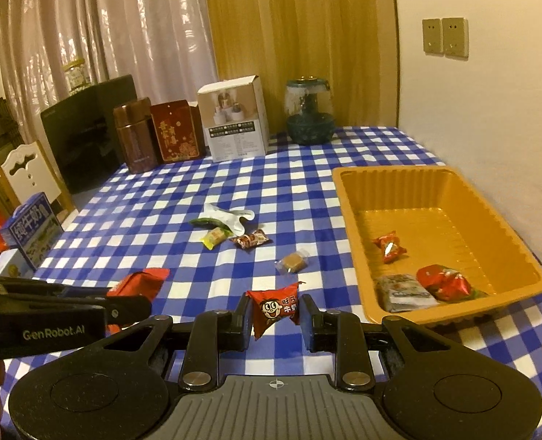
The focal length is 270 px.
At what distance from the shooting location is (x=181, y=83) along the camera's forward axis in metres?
1.426

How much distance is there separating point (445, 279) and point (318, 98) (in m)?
0.506

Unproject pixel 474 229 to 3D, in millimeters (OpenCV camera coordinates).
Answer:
(280, 8, 298)

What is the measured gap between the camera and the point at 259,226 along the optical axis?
0.414m

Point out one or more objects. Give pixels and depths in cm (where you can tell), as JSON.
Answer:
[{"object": "orange tray", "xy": [353, 205]}, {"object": "small red candy", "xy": [274, 307], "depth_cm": 13.5}, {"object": "checked tablecloth", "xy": [313, 186], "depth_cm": 49.3}]

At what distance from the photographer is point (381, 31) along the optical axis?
577mm

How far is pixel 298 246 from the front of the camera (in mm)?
367

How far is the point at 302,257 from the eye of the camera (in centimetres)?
34.6

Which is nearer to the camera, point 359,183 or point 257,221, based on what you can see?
point 359,183

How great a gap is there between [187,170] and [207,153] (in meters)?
0.111

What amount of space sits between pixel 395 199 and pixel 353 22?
53.2 centimetres

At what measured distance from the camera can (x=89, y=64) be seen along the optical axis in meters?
1.197

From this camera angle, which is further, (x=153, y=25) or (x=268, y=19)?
(x=153, y=25)

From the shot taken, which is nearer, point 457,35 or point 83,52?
point 457,35

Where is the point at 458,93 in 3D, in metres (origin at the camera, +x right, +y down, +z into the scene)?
(0.380, -0.267, 0.416)

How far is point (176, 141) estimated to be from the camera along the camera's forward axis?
2.158ft

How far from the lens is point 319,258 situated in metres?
0.341

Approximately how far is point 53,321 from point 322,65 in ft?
2.505
